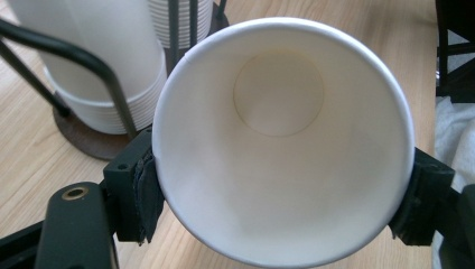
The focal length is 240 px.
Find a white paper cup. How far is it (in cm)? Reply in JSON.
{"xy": [282, 140], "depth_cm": 12.3}
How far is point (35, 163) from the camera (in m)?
0.187
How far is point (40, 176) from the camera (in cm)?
18.4
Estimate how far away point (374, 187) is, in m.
0.077
